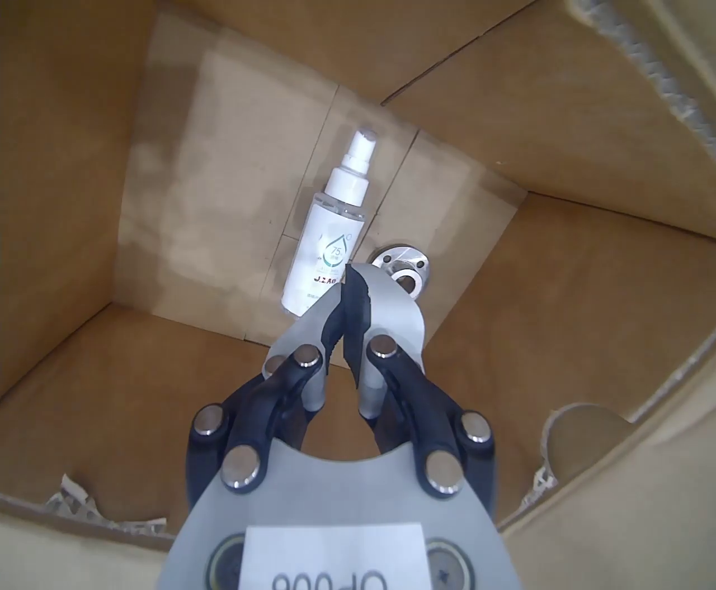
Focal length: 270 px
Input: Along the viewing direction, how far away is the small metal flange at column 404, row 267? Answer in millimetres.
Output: The camera is 210mm from the small metal flange at column 404, row 267.
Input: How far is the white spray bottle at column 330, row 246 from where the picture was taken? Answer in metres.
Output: 0.18m, roughly.
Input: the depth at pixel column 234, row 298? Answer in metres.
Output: Close to 0.23m.
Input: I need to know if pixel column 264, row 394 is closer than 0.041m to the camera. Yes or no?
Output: No.
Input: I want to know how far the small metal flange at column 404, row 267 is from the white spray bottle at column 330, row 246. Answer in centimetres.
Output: Looks like 7cm.
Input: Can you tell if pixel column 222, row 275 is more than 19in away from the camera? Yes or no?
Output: No.
